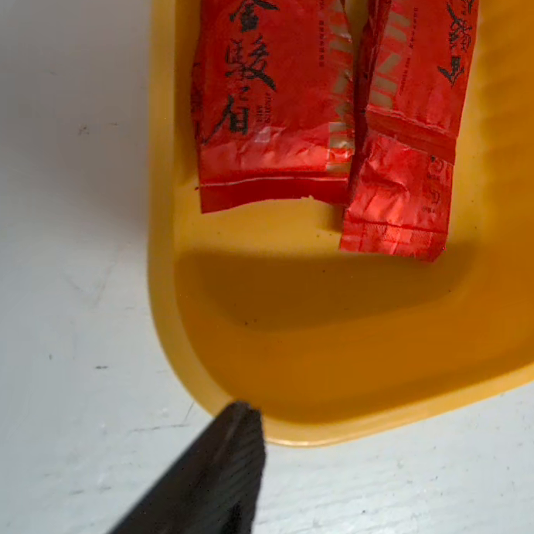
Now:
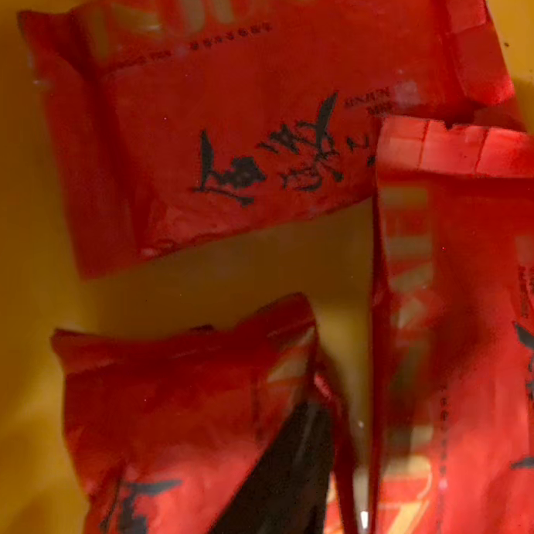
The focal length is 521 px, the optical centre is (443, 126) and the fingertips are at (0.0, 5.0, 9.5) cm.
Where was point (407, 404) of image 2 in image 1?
[400, 4]
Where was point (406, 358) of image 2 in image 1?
out of view
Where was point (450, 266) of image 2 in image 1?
out of view
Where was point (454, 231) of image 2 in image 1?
out of view
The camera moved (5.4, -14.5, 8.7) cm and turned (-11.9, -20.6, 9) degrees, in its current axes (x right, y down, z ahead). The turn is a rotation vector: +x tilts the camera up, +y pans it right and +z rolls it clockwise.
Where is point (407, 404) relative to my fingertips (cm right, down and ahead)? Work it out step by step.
Same point in image 1: (400, 4)
Lens distortion: small
Corrected for the turn = (400, 4) rotated by (11.9, 20.6, -9) degrees = (565, -131)
Parallax in y = -131 − 404 = -535 px
Pixels from centre = -131 − 126 = -257 px
Depth = (focal length × move down − pixels from centre × move ahead) / parallax = (521 × (-14.5) − (-257) × 8.7) / (-535) = (-7554.5 − (-2235.9)) / (-535) = -5318.6 / (-535) = 9.9 cm
Right of the camera ≈ -0.7 cm
Down from the camera ≈ 5.0 cm
Offset = (right, down, depth) − fingertips = (-0.7, 5.0, 9.9) − (0.0, 5.0, 9.5) = (-0.7, 0.0, 0.4) cm
Between the fingers? yes
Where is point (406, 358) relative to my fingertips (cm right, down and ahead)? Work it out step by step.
Same point in image 1: out of view, so can't triangulate
Estimated depth ≈ 10.7 cm
Right of the camera ≈ -0.7 cm
Down from the camera ≈ 4.5 cm
Offset = (right, down, depth) − fingertips = (-0.7, 4.5, 10.7) − (0.0, 5.0, 9.5) = (-0.7, -0.5, 1.2) cm
Between the fingers? maybe
